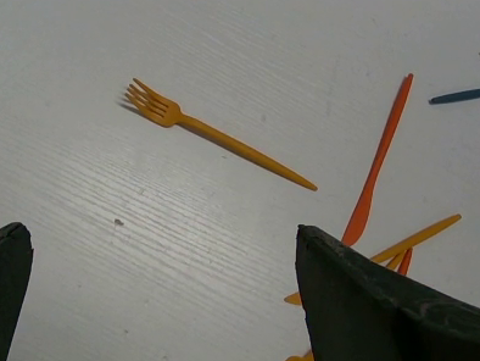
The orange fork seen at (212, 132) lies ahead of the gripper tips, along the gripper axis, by 0.197 metres.
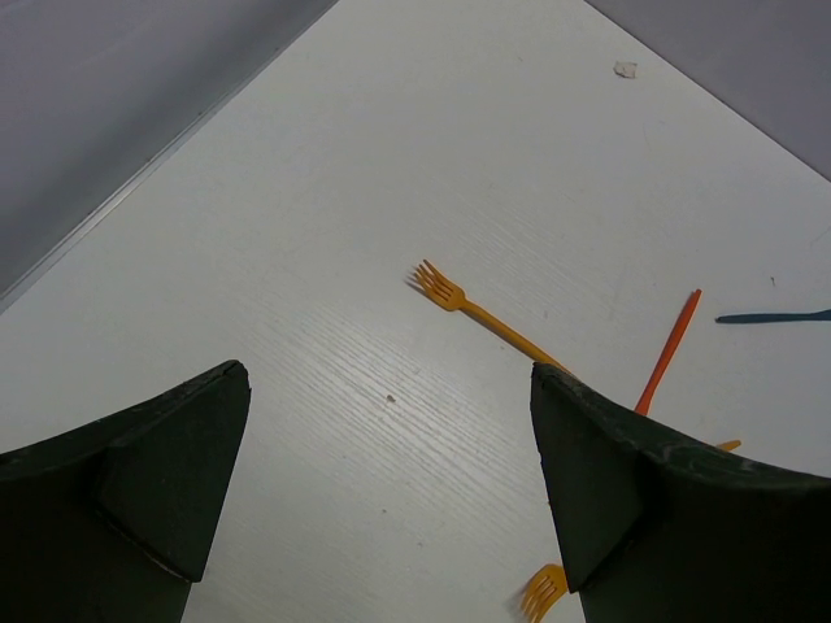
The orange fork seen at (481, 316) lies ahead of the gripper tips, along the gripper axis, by 0.183 metres.
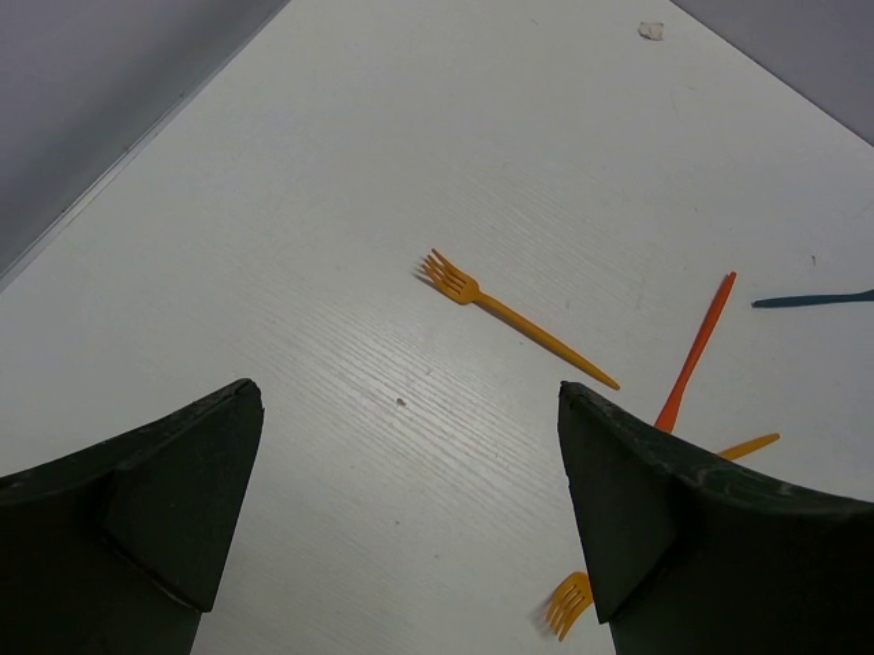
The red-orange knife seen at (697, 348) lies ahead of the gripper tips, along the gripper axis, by 0.185 metres.
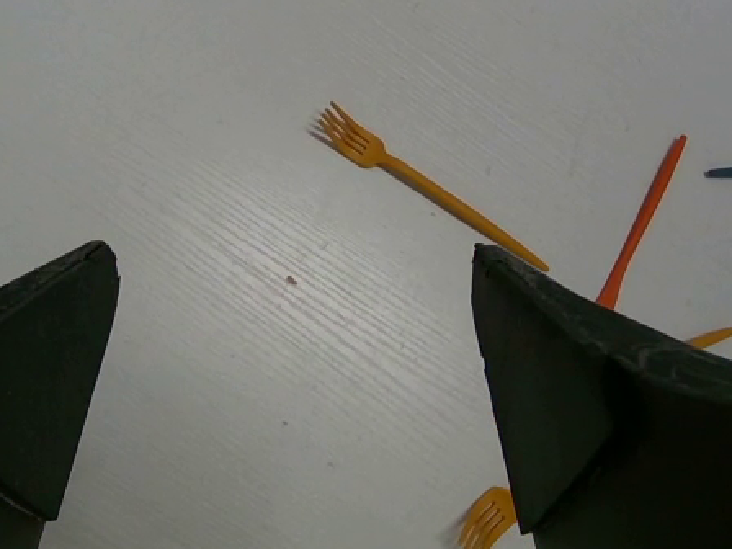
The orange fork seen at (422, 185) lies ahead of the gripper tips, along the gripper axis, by 0.179 metres.
